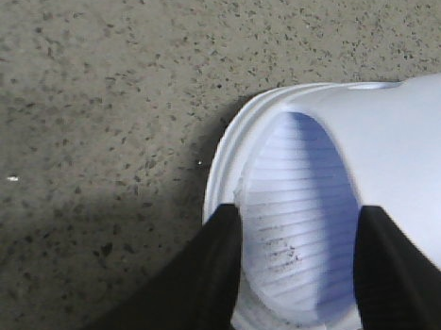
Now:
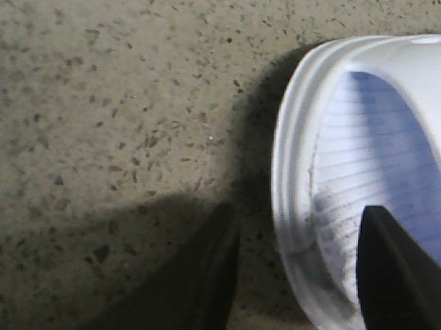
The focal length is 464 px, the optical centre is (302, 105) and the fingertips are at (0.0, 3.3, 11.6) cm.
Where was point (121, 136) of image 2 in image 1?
[127, 158]
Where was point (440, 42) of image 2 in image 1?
[375, 88]
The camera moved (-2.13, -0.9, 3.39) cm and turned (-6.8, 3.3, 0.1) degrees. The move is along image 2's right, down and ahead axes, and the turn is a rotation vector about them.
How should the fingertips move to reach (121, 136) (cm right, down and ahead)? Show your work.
Match in image 1: (127, 158)
Lens distortion: small
Without the rotation = (127, 158) rotated by (6.8, -3.3, -0.1) degrees = (97, 104)
Parallax in y = 104 - 136 = -32 px
Pixels from centre = 104 - 105 = -1 px
Depth = (focal length * move down - pixels from centre * move ahead) / parallax = (464 * (-0.9) - (-1) * 3.39) / (-32) = (-417.6 - (-3.39)) / (-32) = -414.21 / (-32) = 12.9 cm
Right of the camera = (x - centre x) * depth / focal length = (121 - 302) * 12.9 / 464 = -5.0 cm
Down from the camera = (y - centre y) * depth / focal length = (136 - 105) * 12.9 / 464 = 0.9 cm
Offset = (right, down, depth) - fingertips = (-5.0, 0.9, 12.9) - (0.0, 3.3, 11.6) = (-5.0, -2.4, 1.3) cm
Would the fingertips close on that exact spot? no
